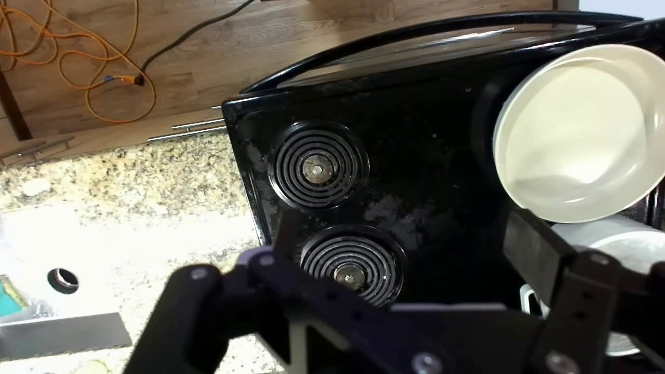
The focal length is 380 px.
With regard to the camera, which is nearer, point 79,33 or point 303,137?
point 303,137

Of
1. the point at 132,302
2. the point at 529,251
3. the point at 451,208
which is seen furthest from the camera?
the point at 132,302

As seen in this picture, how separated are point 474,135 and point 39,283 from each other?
3.246 ft

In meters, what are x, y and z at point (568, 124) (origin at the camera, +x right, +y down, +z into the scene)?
(0.378, -0.103, 0.618)

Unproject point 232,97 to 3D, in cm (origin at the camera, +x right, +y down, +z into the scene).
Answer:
(-17.5, -15.4, 64.9)

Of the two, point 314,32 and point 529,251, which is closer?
point 529,251

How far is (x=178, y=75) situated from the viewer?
4.598 ft

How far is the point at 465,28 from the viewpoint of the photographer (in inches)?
23.24

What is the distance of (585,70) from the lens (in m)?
0.58

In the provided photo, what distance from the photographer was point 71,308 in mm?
897

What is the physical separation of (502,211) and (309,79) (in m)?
0.42

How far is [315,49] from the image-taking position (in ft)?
4.35

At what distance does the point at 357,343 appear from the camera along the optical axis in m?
0.08

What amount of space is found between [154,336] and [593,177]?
2.426ft

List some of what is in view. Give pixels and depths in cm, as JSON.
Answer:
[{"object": "cream pan", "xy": [576, 129], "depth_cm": 62.1}]

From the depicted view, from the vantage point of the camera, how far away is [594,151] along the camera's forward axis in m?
0.63

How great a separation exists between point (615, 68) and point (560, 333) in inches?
25.63

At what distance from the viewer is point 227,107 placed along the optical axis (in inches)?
25.48
